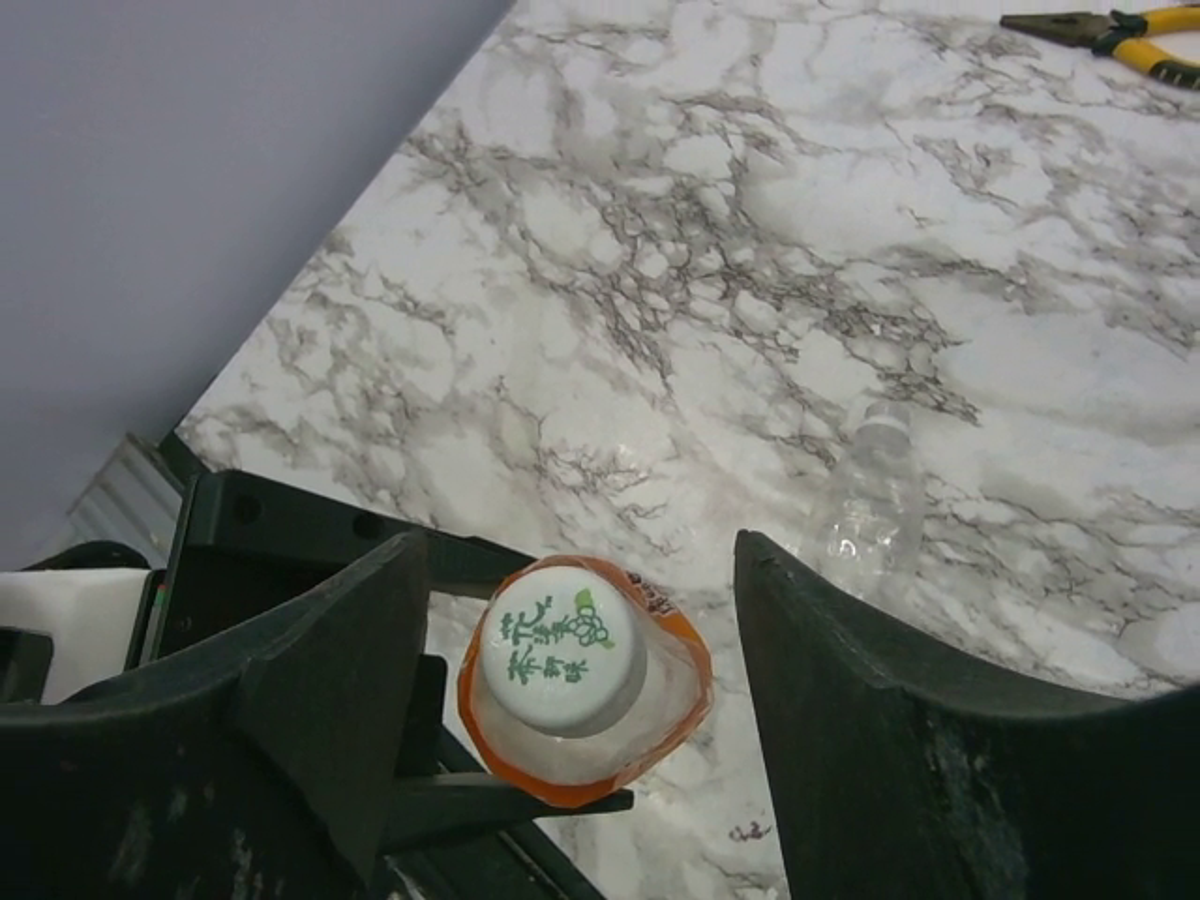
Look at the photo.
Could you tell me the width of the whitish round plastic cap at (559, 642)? Approx. 3.0 cm
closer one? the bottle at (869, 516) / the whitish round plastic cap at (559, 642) The whitish round plastic cap
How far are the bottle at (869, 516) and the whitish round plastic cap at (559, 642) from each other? Approx. 37.7 cm
